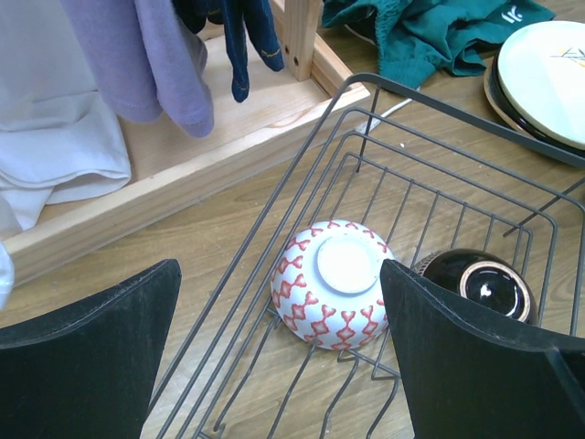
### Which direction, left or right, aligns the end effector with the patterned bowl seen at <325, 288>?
right

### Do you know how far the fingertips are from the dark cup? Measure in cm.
19.3

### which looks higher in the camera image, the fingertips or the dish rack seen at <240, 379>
the fingertips

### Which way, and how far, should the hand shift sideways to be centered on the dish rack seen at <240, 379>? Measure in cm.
left by 4.1

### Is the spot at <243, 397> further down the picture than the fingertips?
yes

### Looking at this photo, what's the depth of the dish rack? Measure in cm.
31.0

